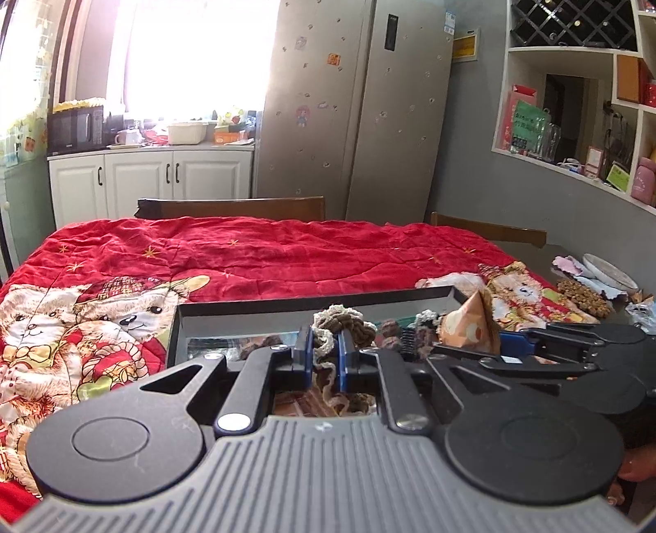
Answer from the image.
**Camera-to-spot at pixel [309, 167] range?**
1.36 metres

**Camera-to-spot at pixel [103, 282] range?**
0.32 metres

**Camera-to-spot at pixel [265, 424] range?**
0.06 metres

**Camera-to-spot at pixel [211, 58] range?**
1.66 metres

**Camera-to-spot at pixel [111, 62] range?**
1.36 metres

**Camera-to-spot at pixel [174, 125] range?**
1.47 metres

